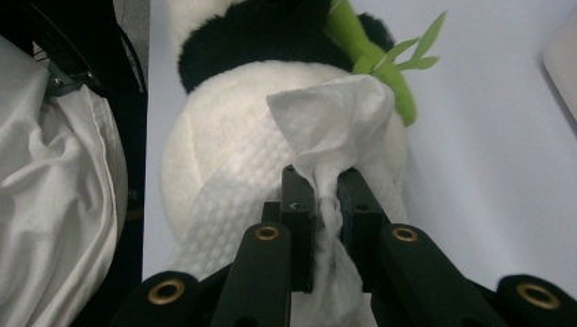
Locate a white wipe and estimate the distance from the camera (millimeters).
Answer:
(327,126), 99 millimeters

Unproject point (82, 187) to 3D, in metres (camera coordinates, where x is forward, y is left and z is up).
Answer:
(0.296, 0.208, -0.024)

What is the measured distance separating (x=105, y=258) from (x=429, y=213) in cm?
30.7

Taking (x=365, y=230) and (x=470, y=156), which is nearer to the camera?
(x=365, y=230)

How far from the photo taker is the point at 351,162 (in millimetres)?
100

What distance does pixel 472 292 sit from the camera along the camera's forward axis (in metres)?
0.05

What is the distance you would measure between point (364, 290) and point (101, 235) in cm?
30.6

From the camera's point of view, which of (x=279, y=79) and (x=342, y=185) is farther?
(x=279, y=79)

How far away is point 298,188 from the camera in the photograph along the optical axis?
0.288 feet

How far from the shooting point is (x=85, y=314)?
29.5cm

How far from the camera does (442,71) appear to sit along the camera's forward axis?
285 mm

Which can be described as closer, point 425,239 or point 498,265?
point 425,239

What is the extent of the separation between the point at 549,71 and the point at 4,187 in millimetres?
492

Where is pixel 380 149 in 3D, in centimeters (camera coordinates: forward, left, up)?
(11.9, -3.7, 0.6)

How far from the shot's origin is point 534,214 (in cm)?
21.3

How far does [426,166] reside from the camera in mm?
240

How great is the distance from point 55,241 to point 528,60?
1.567 feet

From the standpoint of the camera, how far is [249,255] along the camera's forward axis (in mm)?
63
